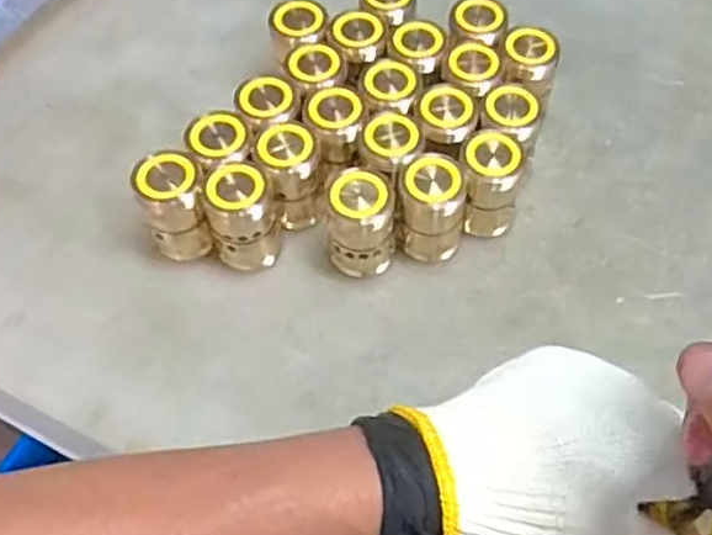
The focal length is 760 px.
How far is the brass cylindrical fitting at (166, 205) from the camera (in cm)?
44.5
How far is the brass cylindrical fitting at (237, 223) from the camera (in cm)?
44.6
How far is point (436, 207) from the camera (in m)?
0.44
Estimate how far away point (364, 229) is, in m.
0.43
